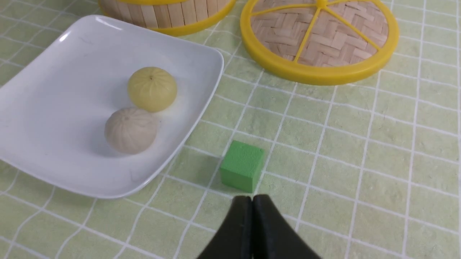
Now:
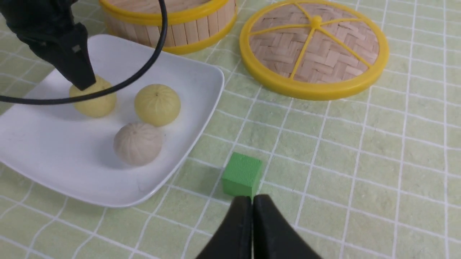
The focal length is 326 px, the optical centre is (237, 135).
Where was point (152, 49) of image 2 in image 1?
[147, 30]
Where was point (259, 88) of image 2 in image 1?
[261, 72]
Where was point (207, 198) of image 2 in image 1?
[204, 188]
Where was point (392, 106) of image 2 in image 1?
[403, 92]
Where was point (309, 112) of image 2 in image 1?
[314, 98]
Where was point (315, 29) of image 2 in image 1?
[321, 9]
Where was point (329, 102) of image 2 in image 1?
[335, 87]
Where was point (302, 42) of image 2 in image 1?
[307, 23]
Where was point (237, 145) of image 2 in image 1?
[237, 133]
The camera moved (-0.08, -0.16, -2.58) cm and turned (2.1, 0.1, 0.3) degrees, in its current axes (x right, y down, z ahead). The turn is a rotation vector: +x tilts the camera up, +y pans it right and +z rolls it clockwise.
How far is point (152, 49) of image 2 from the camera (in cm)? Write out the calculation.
In image 1: (147, 30)
Lens distortion: small
Corrected for the turn = (147, 30) rotated by (-2.1, -0.1, -0.3) degrees = (147, 43)
Disparity in y = 43 - 49 = -6 px, too small to triangulate
Depth by eye ~ 48.9 cm
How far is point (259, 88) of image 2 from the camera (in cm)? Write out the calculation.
In image 1: (261, 72)
Lens distortion: small
Corrected for the turn = (261, 72) rotated by (-2.1, -0.1, -0.3) degrees = (260, 84)
Disparity in y = 84 - 88 = -4 px, too small to triangulate
Depth by eye ~ 46.5 cm
